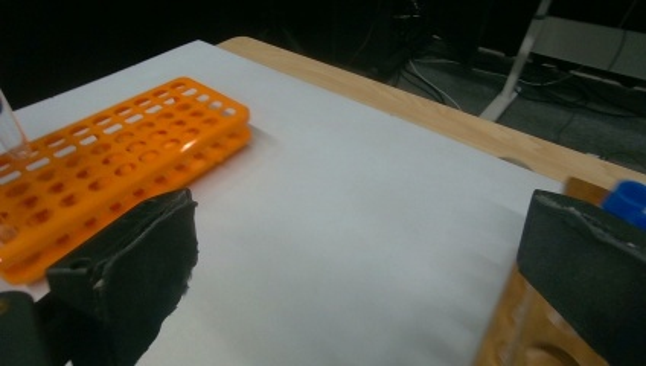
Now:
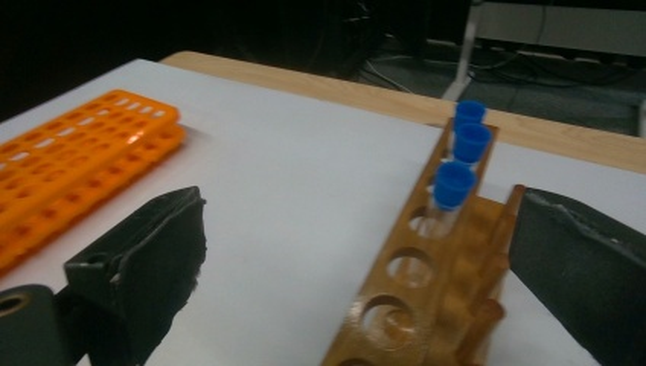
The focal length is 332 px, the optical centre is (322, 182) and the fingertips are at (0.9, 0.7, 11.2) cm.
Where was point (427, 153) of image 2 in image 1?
[517, 197]
